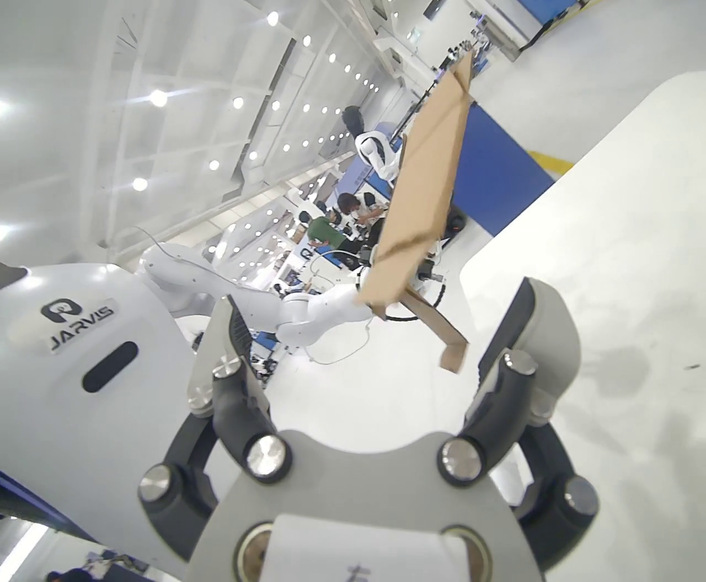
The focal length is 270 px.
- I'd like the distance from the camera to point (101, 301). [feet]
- 0.9 feet
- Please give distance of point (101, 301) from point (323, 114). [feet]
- 23.5 feet
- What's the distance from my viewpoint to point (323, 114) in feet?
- 20.4 feet
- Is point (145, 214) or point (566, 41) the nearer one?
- point (566, 41)
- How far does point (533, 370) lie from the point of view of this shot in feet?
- 0.2 feet
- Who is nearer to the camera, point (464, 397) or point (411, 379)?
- point (464, 397)
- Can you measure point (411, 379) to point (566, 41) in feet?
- 15.5 feet
